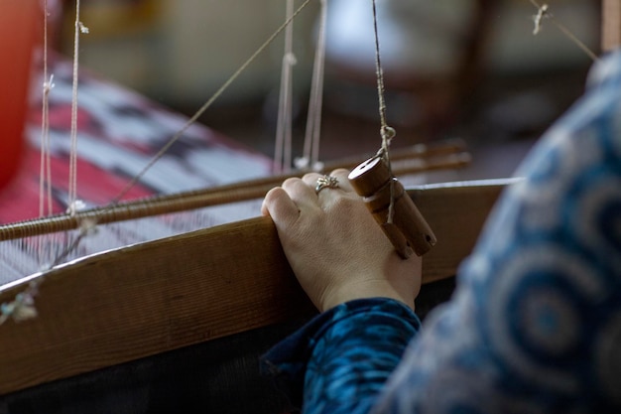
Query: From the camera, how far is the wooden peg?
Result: ~96.9 cm
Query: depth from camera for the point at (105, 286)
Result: ~91.8 cm
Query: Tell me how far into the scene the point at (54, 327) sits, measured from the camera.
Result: ~89.8 cm
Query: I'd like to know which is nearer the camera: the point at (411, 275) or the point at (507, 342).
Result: the point at (507, 342)
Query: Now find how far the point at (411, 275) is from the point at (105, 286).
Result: ~21.6 cm
